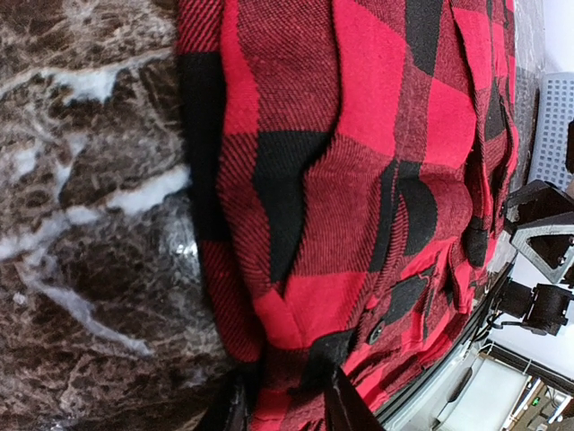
First claim: the dark button at pixel (378, 331) is closer to the camera than the flannel at pixel (350, 125). Second claim: the flannel at pixel (350, 125) is closer to the camera than the dark button at pixel (378, 331). Which should be accepted, the second claim or the first claim?
(A) the first claim
(B) the second claim
=> B
Scanning the photo bottom row first and moving up, which gets encountered earlier, the flannel at pixel (350, 125) or the dark button at pixel (378, 331)?
(A) the flannel
(B) the dark button
=> B
Suppose you stand behind the camera facing the same way. Which shoulder, right or left, is the dark button at pixel (378, 331) closer to?
(A) left
(B) right
=> B
